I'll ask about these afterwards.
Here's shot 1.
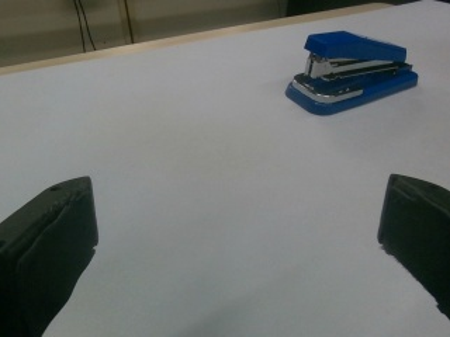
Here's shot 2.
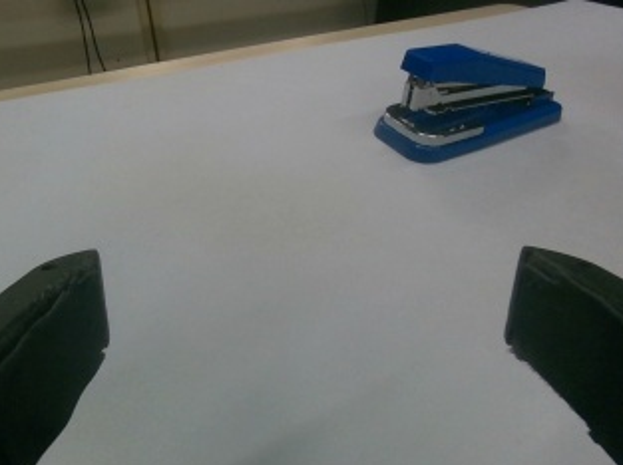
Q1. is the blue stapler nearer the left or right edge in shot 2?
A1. right

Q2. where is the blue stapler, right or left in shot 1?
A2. right

